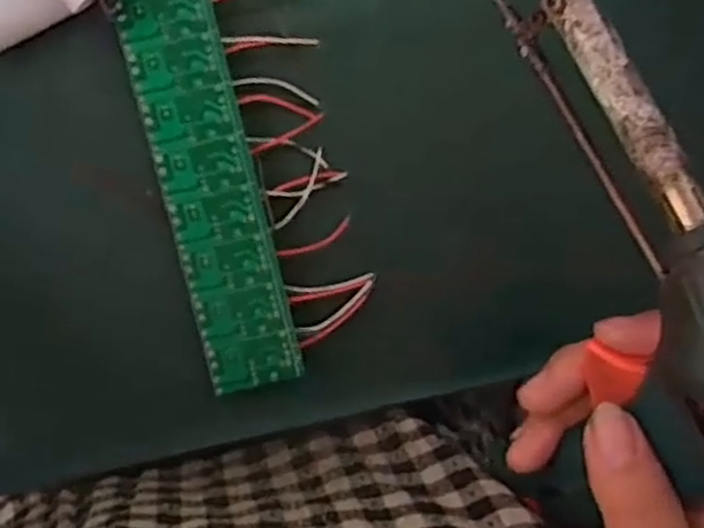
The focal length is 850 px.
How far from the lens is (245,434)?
1.259 ft

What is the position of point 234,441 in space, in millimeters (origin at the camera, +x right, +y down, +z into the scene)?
(-54, 81, 384)

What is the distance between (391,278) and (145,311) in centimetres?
11.5

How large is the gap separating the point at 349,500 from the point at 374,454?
3.8 cm

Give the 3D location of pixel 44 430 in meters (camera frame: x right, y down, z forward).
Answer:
(-0.142, 0.077, 0.381)

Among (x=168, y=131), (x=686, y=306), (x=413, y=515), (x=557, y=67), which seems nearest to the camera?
(x=686, y=306)

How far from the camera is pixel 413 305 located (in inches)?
15.54

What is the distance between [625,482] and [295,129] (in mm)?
185

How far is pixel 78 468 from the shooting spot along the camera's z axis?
0.379 m

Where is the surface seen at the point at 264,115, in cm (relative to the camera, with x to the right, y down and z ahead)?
(-3.7, -6.1, 35.3)

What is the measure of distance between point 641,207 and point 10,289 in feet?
0.895

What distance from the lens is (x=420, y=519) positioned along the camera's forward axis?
299 mm

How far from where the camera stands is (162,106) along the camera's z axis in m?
0.340

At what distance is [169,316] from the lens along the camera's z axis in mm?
386

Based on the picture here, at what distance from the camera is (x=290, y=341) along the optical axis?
0.348 m

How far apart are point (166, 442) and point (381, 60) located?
202 mm

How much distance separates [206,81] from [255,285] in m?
0.084

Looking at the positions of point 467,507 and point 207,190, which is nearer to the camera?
point 467,507

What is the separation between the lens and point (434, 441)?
34.5cm

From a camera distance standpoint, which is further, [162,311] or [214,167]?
[162,311]

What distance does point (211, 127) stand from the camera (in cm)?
34.1

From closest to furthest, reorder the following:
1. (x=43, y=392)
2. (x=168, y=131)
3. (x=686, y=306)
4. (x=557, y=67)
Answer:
(x=686, y=306) < (x=557, y=67) < (x=168, y=131) < (x=43, y=392)

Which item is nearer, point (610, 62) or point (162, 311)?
point (610, 62)
